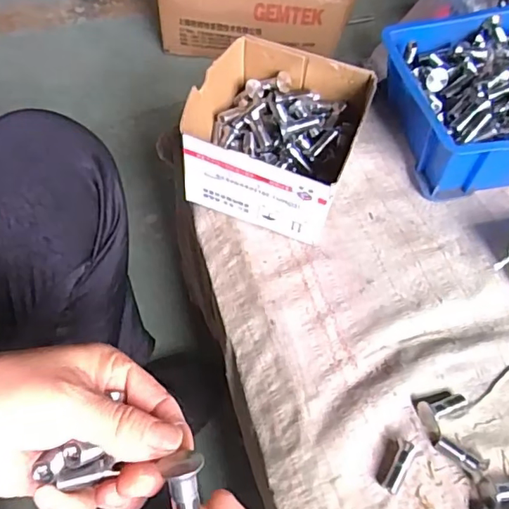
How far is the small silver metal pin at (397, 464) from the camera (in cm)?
36.0
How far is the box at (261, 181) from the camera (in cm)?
47.3
